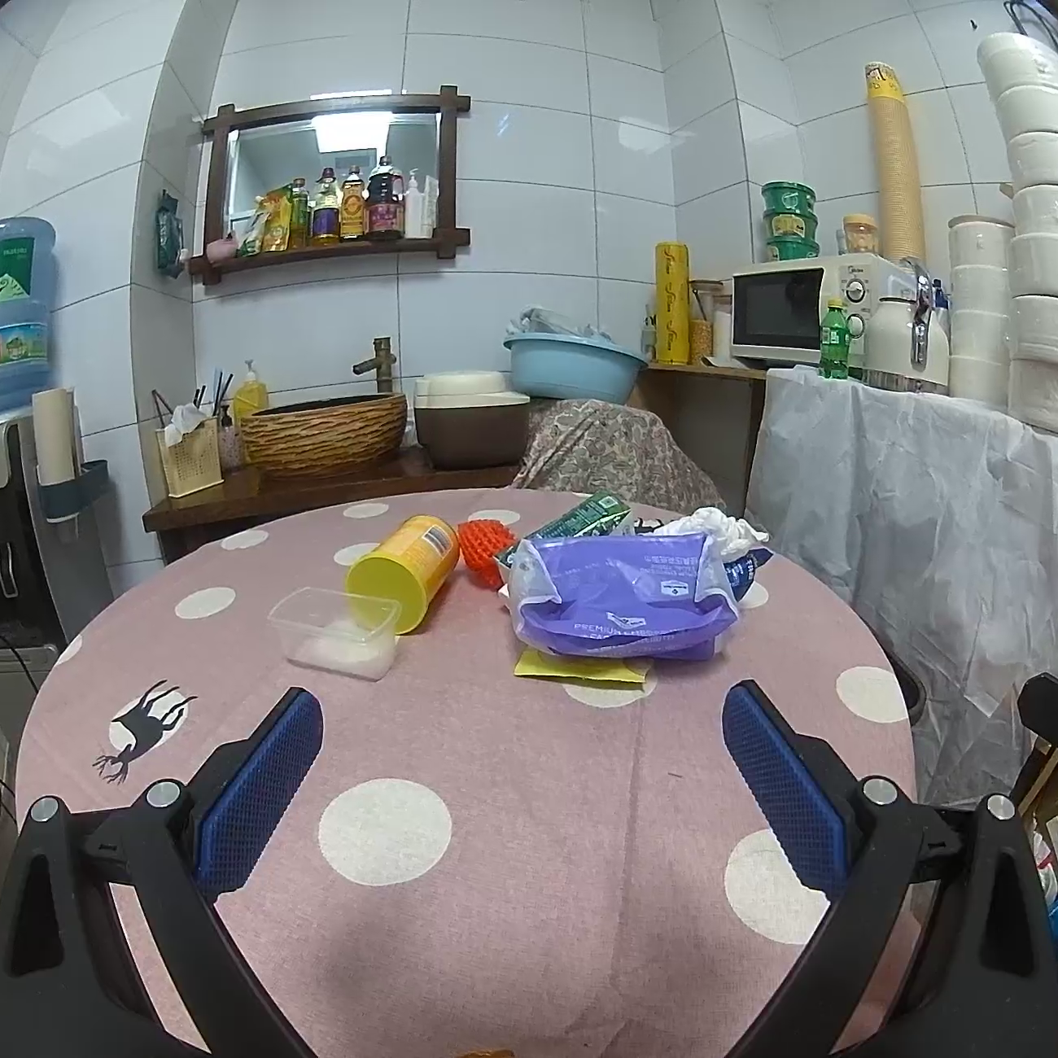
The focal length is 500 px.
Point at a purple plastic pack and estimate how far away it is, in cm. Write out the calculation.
Pixel: (623, 607)
Edge pixels: (508, 600), (732, 595)
Size in the image = sqrt((732 - 508)^2 + (600 - 595)^2) = 224 px
Actual size ≈ 15.2 cm
Depth = focal length * actual size / size in the image = 500 * 15.2 / 224 = 33.9 cm
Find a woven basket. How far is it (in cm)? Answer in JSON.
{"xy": [326, 432], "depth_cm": 89.3}
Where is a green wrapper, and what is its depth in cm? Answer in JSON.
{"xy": [587, 518], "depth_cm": 42.7}
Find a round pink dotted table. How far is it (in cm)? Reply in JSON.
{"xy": [489, 815], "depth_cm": 22.7}
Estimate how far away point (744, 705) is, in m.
0.10
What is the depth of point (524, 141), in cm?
113.2
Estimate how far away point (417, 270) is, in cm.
120.4
